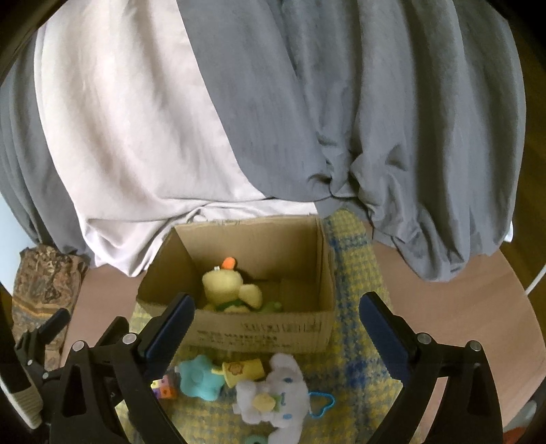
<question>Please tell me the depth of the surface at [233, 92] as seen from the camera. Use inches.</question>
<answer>11.7 in</answer>
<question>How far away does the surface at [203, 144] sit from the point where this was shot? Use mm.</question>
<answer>392 mm</answer>
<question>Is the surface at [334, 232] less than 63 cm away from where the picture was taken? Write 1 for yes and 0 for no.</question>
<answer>1</answer>
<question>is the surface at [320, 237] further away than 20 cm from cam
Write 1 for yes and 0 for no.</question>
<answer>1</answer>
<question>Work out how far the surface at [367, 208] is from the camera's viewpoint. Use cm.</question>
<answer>47.4 cm</answer>
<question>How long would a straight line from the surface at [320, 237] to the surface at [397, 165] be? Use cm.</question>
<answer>26.8 cm</answer>
